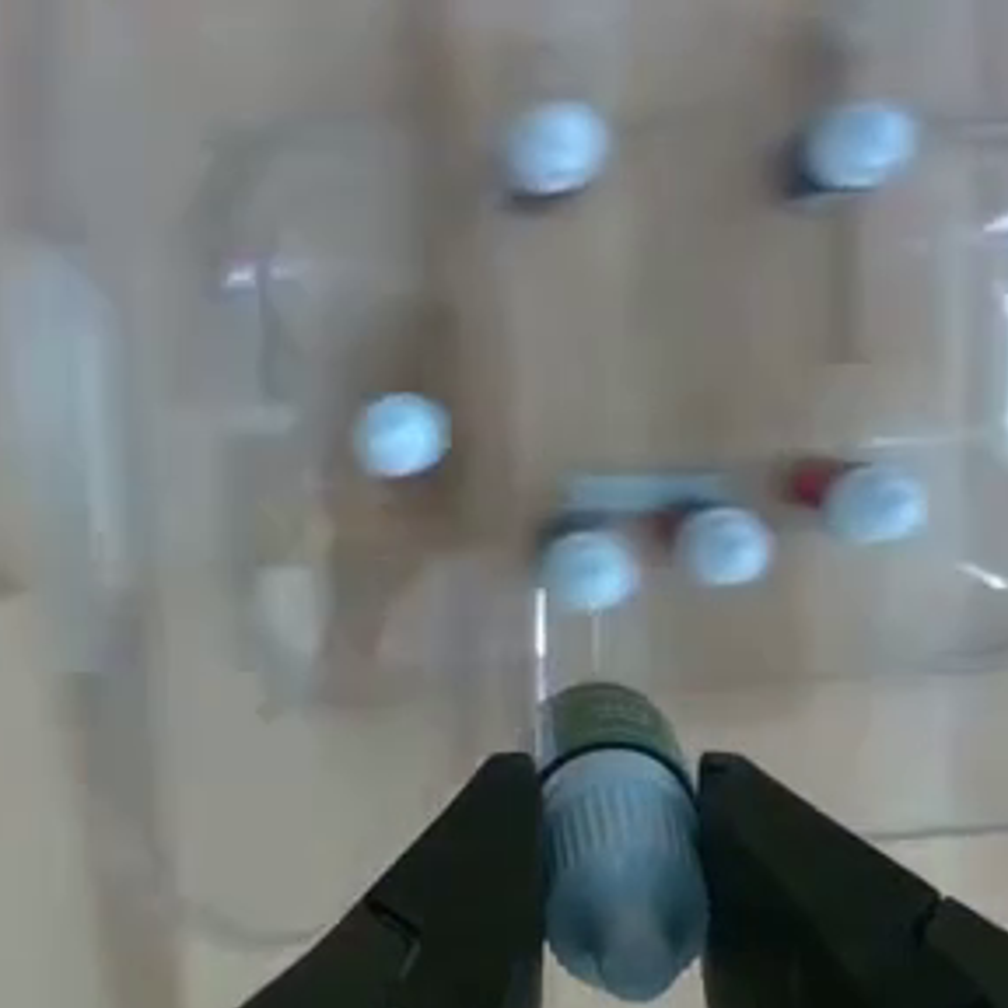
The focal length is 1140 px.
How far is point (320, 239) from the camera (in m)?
0.276
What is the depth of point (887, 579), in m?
0.311
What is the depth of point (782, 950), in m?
0.076
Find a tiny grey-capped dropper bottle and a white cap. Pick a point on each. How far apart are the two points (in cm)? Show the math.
Tiny grey-capped dropper bottle: at (624, 908), depth ≈ 9.3 cm
White cap: at (561, 138), depth ≈ 23.9 cm
Gap across the image ≈ 12.5 cm
Depth gap = 23.9 - 9.3 = 14.6 cm
Total distance = √(gap across the image² + depth gap²) = √(12.5² + 14.6²) = 19.2 cm
